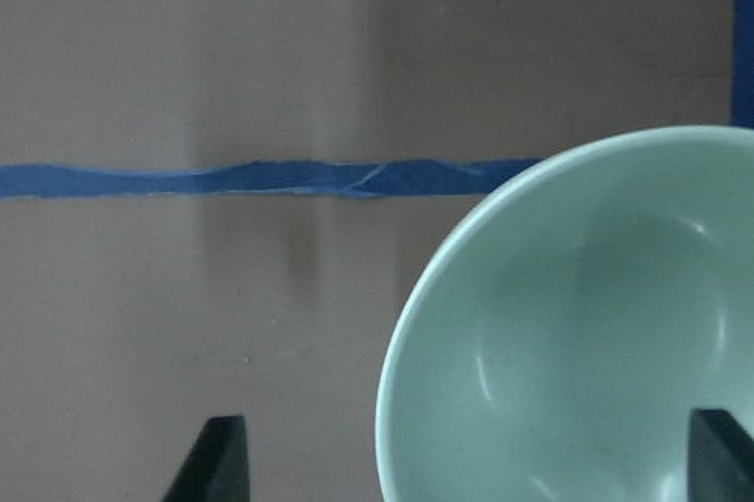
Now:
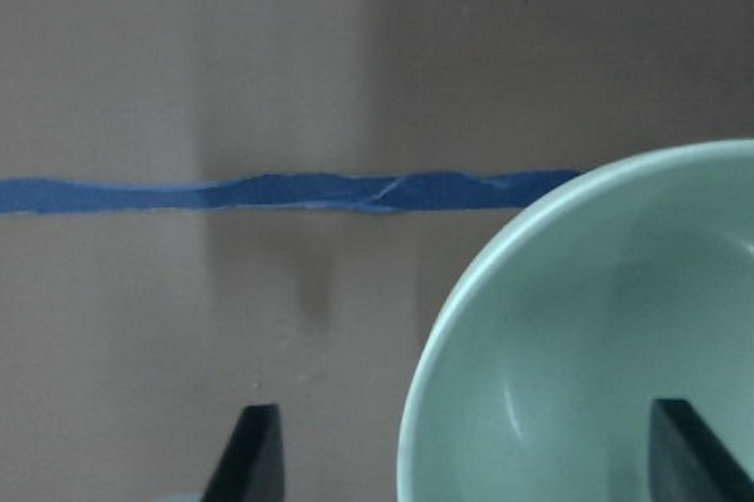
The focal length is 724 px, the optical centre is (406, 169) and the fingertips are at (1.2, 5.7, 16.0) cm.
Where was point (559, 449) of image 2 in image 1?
[531, 420]
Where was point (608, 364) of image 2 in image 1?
[575, 340]
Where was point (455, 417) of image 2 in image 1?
[430, 386]
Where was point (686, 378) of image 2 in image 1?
[647, 354]
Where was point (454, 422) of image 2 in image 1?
[430, 391]
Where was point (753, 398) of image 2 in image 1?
[708, 373]
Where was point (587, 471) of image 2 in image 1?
[558, 440]
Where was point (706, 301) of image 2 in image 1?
[665, 282]
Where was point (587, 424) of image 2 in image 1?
[557, 397]
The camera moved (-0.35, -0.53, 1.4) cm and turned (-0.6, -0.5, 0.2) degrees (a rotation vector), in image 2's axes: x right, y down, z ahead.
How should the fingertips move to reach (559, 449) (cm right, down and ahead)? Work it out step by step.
Same point in image 1: (531, 420)
Lens distortion: small
Without the rotation = (531, 420) rotated by (0.6, 0.5, -0.2) degrees = (538, 411)
Parallax in y = 411 - 449 = -38 px
Pixels from centre = 411 - 169 = 242 px
Depth = (focal length × move down - pixels from centre × move ahead) / parallax = (724 × (-0.53) - 242 × 1.4) / (-38) = (-383.72 - 338.8) / (-38) = -722.52 / (-38) = 19.0 cm
Right of the camera = (x - centre x) × depth / focal length = (559 - 406) × 19.0 / 724 = 4.0 cm
Down from the camera = (y - centre y) × depth / focal length = (449 - 169) × 19.0 / 724 = 7.3 cm
Offset = (right, down, depth) - fingertips = (4.0, 7.3, 19.0) - (1.2, 5.7, 16.0) = (2.8, 1.6, 3.0) cm
If I closed now, would that point be between the fingertips? no
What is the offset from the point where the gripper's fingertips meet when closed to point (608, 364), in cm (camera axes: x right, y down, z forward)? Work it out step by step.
Same point in image 1: (575, 340)
Lens distortion: small
Without the rotation = (575, 340) rotated by (0.6, 0.5, -0.2) degrees = (582, 332)
Parallax in y = 332 - 364 = -32 px
Pixels from centre = 332 - 169 = 163 px
Depth = (focal length × move down - pixels from centre × move ahead) / parallax = (724 × (-0.53) - 163 × 1.4) / (-32) = (-383.72 - 228.2) / (-32) = -611.92 / (-32) = 19.1 cm
Right of the camera = (x - centre x) × depth / focal length = (608 - 406) × 19.1 / 724 = 5.3 cm
Down from the camera = (y - centre y) × depth / focal length = (364 - 169) × 19.1 / 724 = 5.1 cm
Offset = (right, down, depth) - fingertips = (5.3, 5.1, 19.1) - (1.2, 5.7, 16.0) = (4.1, -0.6, 3.1) cm
If I closed now, would that point be between the fingertips? no
